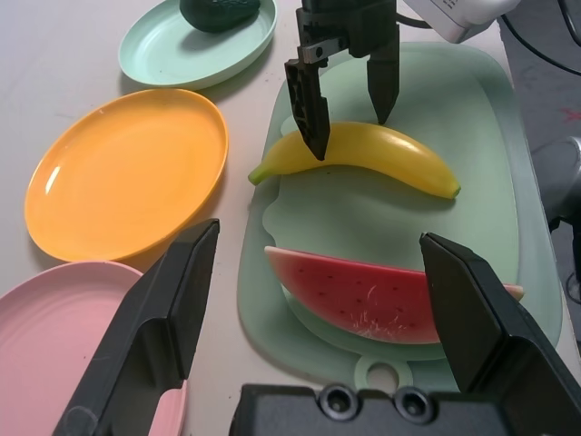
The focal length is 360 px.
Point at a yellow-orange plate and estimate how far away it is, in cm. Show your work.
Position in the image: (125, 177)
Opposite edges: (28, 227), (225, 125)
Apparent size = √((225 - 28)² + (227 - 125)²) = 222 px
Actual size ≈ 20.3 cm
Distance from the camera = focal length · actual size / apparent size = 360 · 20.3 / 222 = 32.9 cm
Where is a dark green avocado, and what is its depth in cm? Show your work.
Position in the image: (209, 15)
Opposite edges: (183, 16), (251, 16)
Apparent size = 251 - 183 = 68 px
Actual size ≈ 8.1 cm
Distance from the camera = focal length · actual size / apparent size = 360 · 8.1 / 68 = 42.9 cm
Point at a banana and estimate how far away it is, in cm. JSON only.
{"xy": [374, 147], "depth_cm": 26.8}
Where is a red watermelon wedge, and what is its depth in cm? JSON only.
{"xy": [376, 302], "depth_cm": 17.8}
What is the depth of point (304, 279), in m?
0.19
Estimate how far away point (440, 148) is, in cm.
29.1
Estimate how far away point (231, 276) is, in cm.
27.8
